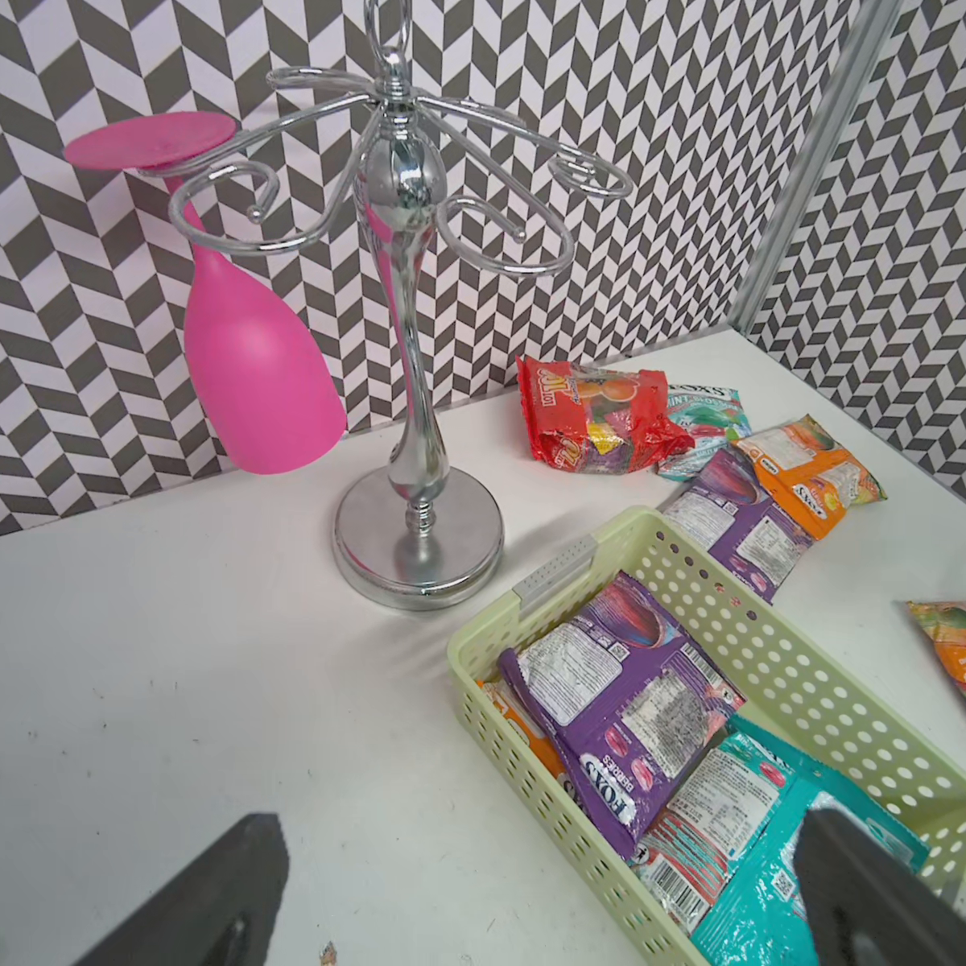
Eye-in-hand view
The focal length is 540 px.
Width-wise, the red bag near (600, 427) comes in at 0.107 metres.
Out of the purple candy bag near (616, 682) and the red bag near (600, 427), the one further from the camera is the red bag.
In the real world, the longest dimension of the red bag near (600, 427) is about 0.170 metres.
